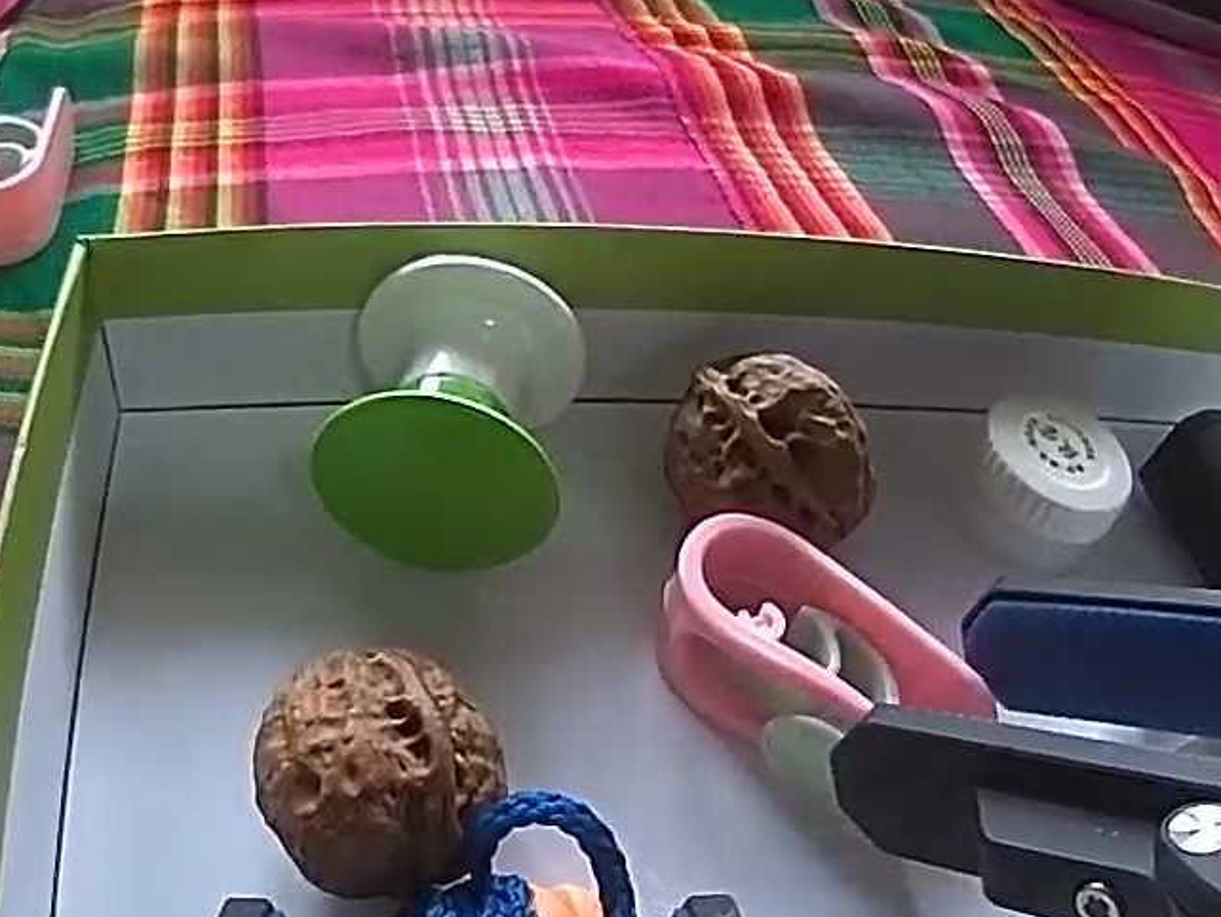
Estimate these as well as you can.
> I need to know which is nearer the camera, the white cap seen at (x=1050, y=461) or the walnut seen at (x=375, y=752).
the walnut
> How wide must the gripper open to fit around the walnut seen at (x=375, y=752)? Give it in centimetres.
about 3 centimetres
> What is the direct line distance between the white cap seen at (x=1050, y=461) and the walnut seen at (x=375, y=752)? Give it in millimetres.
about 116 millimetres
